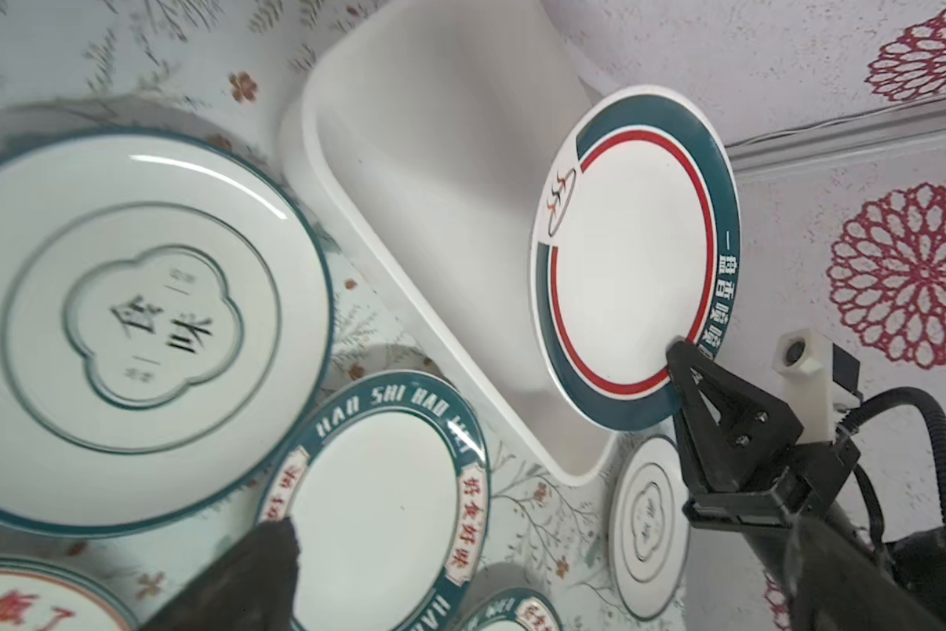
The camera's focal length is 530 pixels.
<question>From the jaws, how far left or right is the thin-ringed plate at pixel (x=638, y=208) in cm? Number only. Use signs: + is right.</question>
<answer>+4.9</answer>
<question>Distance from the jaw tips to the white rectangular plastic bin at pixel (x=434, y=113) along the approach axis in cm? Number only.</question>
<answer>33.6</answer>
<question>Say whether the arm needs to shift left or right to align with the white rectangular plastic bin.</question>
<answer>left</answer>
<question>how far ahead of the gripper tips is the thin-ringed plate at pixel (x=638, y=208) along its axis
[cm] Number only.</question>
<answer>19.9</answer>
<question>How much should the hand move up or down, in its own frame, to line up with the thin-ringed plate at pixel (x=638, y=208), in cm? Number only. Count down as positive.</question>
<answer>+2.1</answer>
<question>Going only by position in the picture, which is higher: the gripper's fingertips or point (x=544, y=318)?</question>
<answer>point (x=544, y=318)</answer>
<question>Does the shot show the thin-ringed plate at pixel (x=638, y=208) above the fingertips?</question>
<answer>yes</answer>
